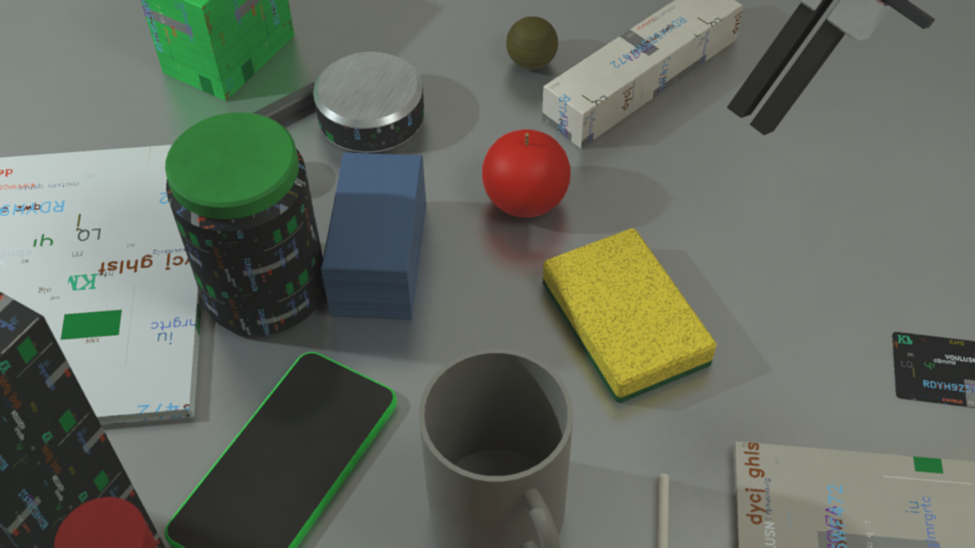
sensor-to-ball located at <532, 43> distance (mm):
940
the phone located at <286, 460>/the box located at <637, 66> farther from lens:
box
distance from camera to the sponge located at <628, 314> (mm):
787
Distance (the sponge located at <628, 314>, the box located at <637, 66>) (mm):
231
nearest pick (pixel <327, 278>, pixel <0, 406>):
pixel <0, 406>
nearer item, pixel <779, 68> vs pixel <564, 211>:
pixel <779, 68>
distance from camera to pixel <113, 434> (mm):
764
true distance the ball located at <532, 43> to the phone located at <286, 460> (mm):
396
